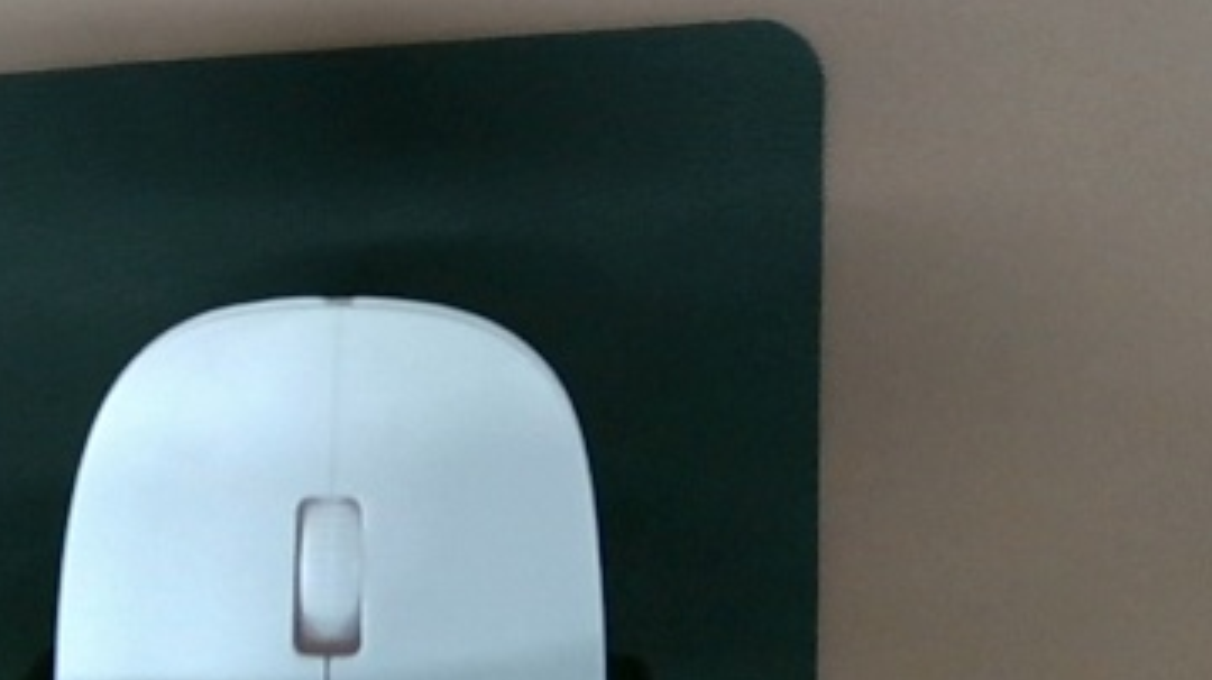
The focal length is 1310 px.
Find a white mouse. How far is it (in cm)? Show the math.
Location: (331, 637)
Edge pixels: (55, 658), (604, 658)
Span in pixels = 604 − 55 = 549 px
Physical span ≈ 5.7 cm
Depth = focal length × physical span / span in pixels = 1310 × 5.7 / 549 = 13.6 cm
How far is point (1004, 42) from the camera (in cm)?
20.3
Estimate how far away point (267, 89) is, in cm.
20.2
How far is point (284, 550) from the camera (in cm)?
13.6
